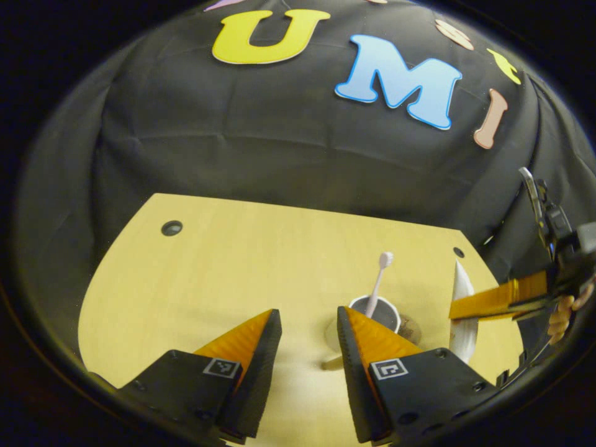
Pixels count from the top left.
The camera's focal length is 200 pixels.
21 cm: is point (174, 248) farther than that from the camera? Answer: Yes.
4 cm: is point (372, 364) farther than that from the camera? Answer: Yes.
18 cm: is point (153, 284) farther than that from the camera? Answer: Yes.
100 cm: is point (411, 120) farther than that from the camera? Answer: No.
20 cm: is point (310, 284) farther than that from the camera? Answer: Yes.
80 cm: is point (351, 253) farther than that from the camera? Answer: No.
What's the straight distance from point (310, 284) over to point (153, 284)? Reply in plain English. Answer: It comes to 34.0 cm.
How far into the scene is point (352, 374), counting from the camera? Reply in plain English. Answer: Depth: 6.5 cm.
